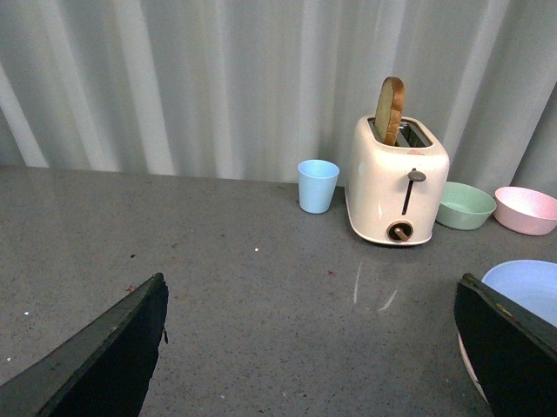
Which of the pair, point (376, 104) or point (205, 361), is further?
point (376, 104)

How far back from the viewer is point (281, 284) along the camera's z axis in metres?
0.499

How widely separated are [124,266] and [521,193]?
764 mm

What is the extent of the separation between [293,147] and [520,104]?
0.430 m

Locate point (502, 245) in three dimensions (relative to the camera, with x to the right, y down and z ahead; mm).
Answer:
(386, 55, 592)

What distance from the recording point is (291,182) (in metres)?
0.782

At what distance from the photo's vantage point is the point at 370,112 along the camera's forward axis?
679 millimetres

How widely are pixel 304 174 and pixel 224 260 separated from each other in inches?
8.43

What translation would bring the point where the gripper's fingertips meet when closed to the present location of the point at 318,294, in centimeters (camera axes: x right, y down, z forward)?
(4.8, 9.2, 38.0)

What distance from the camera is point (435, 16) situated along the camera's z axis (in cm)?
59.8

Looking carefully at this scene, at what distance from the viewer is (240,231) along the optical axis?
613 mm

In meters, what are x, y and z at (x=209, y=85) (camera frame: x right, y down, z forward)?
(-0.136, -0.253, 0.684)

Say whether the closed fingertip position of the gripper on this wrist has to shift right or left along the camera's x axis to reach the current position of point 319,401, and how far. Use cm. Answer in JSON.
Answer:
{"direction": "right", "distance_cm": 3.3}

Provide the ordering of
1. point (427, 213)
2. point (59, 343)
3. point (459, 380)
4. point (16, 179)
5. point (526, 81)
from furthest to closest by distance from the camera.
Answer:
point (16, 179) → point (526, 81) → point (427, 213) → point (59, 343) → point (459, 380)

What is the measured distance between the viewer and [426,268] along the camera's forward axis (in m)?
0.538

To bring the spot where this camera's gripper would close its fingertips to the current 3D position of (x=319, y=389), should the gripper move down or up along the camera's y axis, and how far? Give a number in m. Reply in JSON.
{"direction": "down", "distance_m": 0.163}

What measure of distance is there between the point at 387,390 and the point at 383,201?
27.1cm

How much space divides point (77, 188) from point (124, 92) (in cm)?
22.8

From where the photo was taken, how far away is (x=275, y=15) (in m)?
0.620

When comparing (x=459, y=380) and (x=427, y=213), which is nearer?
(x=459, y=380)

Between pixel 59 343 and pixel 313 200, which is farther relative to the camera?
pixel 313 200

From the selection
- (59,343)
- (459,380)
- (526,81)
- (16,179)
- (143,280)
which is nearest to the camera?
(459,380)

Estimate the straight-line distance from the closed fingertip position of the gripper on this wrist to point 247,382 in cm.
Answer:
31.2

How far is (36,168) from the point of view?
32.31 inches

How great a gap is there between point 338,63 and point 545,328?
26.09 inches

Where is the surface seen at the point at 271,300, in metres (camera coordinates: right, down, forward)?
(-0.009, 0.118, 0.471)

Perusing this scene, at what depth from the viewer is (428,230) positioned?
1.853 feet
